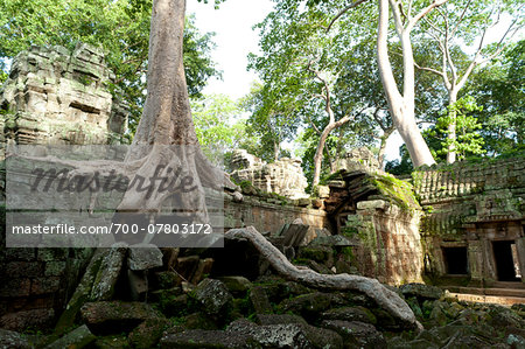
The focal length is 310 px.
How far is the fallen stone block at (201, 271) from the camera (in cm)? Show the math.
Edges: (207, 257), (195, 284)
Actual span ≈ 30.2 cm
Apparent span = sqrt((207 - 195)^2 + (284 - 257)^2) = 30 px
Distance = focal length * actual span / apparent span = 310 * 30.2 / 30 = 312.1 cm
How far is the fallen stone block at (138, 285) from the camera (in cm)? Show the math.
Edges: (137, 270), (139, 300)
Actual span ≈ 24.1 cm
Apparent span = sqrt((139 - 137)^2 + (300 - 270)^2) = 30 px
Distance = focal length * actual span / apparent span = 310 * 24.1 / 30 = 249.0 cm
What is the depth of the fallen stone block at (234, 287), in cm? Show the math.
Edges: (218, 278), (252, 284)
Actual span ≈ 34.2 cm
Apparent span = sqrt((252 - 218)^2 + (284 - 278)^2) = 35 px
Distance = focal length * actual span / apparent span = 310 * 34.2 / 35 = 302.9 cm
